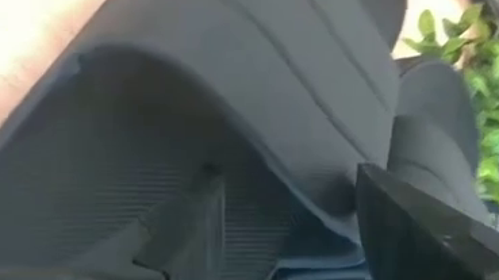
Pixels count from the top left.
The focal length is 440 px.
Forward gap along the gripper's axis between gripper tips and the plant at <494, 50>? Use a full sentence.
In the gripper's forward direction, the gap from the tips to the plant at <494, 50> measures 0.227 m.
Exercise: find the lateral displacement from the fingertips to the plant at <494, 50>. Use a full sentence.
Centering the tool tip on the plant at <494, 50> calls for a sideways translation of 0.173 m to the right.
